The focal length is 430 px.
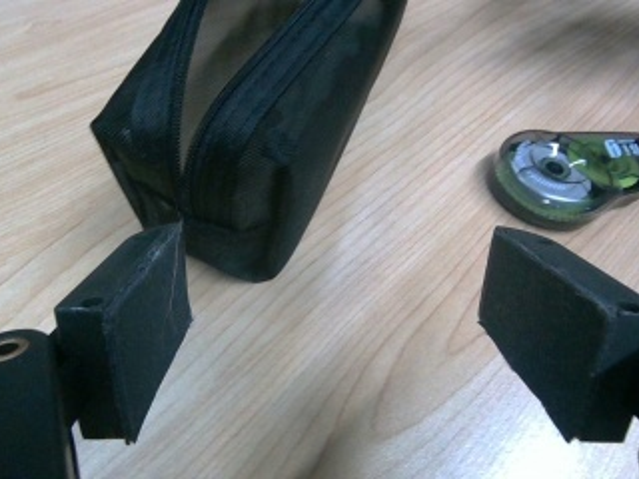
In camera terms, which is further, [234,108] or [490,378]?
[490,378]

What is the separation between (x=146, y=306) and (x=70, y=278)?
97 mm

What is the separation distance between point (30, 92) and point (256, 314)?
16.9cm

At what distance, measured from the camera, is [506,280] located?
0.089 metres

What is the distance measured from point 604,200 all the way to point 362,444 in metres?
0.141

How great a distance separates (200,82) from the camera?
120 mm

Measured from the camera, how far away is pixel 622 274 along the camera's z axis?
0.177m

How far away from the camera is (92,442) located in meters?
0.120

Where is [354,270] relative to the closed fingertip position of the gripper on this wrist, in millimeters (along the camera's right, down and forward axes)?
(9, 5, 53)

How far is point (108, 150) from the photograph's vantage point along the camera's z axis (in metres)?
0.122

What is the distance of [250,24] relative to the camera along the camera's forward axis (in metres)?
0.135

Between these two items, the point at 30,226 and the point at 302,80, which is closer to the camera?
the point at 302,80

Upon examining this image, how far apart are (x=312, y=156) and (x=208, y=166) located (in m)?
0.033

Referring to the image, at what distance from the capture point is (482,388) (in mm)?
144

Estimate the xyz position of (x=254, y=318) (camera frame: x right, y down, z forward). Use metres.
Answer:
(-0.023, 0.027, 0.149)

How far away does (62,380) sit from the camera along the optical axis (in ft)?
0.207

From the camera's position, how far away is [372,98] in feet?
0.752

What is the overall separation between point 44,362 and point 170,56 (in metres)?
0.091

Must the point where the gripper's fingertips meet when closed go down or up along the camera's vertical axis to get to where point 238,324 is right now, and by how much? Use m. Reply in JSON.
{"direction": "down", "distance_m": 0.023}

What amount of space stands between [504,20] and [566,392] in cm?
29.0

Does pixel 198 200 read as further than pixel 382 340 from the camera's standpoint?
No

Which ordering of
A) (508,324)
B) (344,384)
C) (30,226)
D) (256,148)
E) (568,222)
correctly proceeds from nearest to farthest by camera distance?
(508,324)
(256,148)
(344,384)
(30,226)
(568,222)

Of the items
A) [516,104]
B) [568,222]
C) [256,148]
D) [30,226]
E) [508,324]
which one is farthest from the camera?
[516,104]

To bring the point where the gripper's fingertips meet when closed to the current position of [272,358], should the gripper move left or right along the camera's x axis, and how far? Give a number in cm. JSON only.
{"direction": "left", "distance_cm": 1.9}

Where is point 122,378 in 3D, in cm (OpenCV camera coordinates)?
(-3.1, 2.2, 6.5)

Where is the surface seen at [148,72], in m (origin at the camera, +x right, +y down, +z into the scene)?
(-0.047, -0.046, 0.117)

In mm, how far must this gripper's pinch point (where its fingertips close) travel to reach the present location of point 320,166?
44
